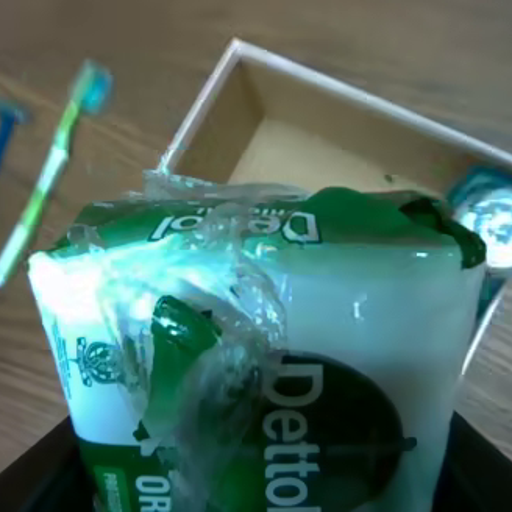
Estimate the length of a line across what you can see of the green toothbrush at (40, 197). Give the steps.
True size ~ 19.5 cm
Edge pixels: (1, 286), (100, 67)
Size in the image = sqrt((100 - 1)**2 + (286 - 67)**2) = 240 px
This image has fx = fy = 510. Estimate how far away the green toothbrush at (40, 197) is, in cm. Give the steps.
Depth = focal length * true size / size in the image = 510 * 19.5 / 240 = 41.4 cm
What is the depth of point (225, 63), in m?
0.290
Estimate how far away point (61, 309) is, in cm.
6.0
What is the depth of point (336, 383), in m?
0.060
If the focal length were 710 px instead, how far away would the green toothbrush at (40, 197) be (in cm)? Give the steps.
Depth = focal length * true size / size in the image = 710 * 19.5 / 240 = 57.7 cm
